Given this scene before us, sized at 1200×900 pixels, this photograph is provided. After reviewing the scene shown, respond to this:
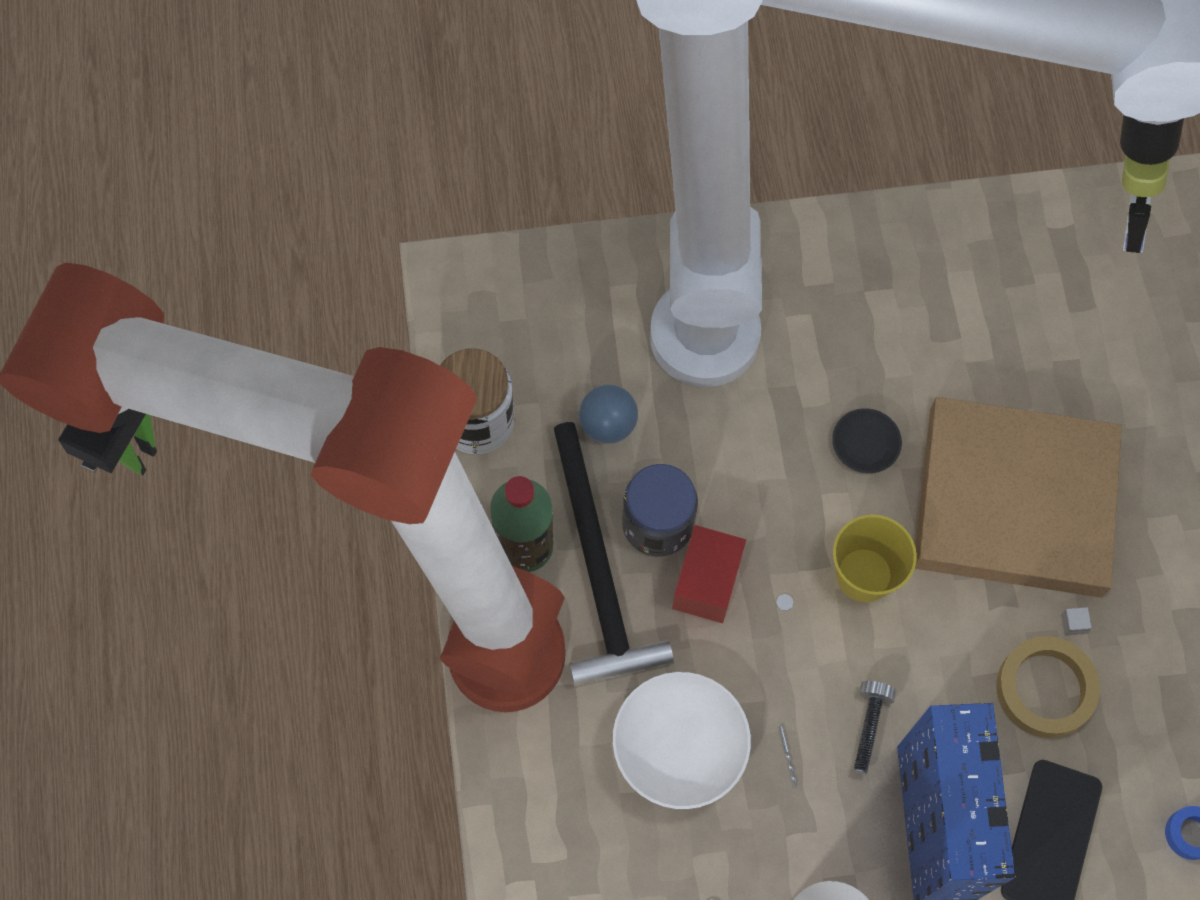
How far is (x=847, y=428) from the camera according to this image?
2.07 m

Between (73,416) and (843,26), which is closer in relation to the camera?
(73,416)

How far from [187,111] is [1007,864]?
2087mm

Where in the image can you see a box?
[955,804]

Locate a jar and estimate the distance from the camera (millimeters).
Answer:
(490,403), 1954 millimeters

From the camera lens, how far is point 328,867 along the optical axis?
2.72 m

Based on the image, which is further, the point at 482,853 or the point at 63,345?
the point at 482,853

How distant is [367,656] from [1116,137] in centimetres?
157.6

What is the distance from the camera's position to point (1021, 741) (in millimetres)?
1948

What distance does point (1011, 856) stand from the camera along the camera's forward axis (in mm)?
1707

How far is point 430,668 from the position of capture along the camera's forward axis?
2.83 meters

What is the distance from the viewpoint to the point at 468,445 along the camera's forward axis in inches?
79.81

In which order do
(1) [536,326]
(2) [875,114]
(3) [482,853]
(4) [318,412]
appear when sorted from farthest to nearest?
(2) [875,114] → (1) [536,326] → (3) [482,853] → (4) [318,412]

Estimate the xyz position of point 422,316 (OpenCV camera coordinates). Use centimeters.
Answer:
(-20.7, -15.6, 211.8)

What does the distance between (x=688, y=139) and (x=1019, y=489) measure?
24.80 inches

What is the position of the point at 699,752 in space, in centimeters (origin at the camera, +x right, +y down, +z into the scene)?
(10.6, 32.3, 193.6)

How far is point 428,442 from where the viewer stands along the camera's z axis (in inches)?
54.57

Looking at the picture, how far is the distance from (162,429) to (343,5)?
857 millimetres

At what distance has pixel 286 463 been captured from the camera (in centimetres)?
294.6
